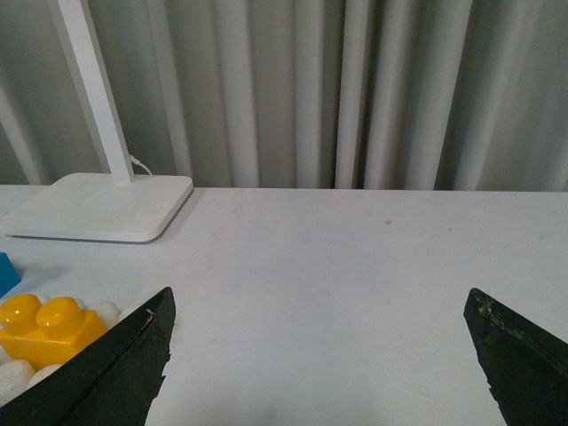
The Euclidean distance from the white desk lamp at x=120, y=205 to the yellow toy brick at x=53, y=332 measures twenty-seven centimetres.
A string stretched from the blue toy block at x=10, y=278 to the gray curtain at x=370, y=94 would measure fifty centimetres.
